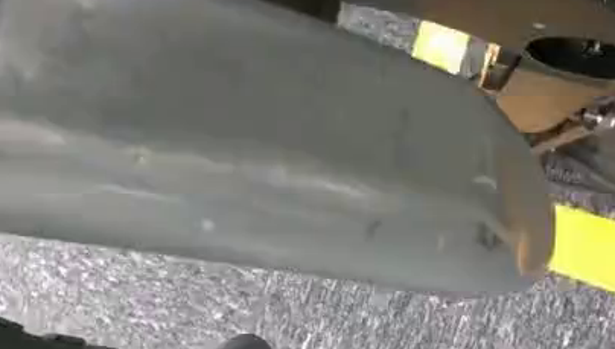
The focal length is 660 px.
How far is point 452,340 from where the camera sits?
64.6 cm

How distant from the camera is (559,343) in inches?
23.04

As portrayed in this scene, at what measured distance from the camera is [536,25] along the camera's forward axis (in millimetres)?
229

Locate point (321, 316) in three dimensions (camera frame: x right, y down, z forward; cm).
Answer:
(1.7, 16.2, 74.2)

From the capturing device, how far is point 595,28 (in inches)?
8.53

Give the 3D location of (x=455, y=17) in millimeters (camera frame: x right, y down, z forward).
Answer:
(53, -56, 240)

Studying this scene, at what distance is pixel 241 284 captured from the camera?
81.8 centimetres

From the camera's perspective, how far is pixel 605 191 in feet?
1.902

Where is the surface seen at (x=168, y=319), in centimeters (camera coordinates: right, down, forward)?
(-18.6, 19.5, 87.8)

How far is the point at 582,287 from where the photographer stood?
58.4cm

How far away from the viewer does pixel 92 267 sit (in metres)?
0.988

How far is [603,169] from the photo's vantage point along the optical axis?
57.8cm
